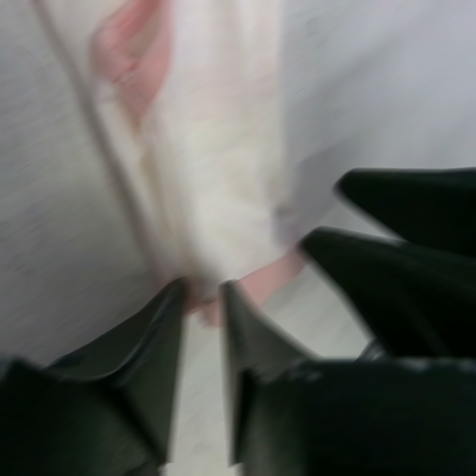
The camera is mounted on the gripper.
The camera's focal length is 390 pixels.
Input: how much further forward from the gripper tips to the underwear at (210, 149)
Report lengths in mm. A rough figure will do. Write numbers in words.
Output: Thirty-eight millimetres.
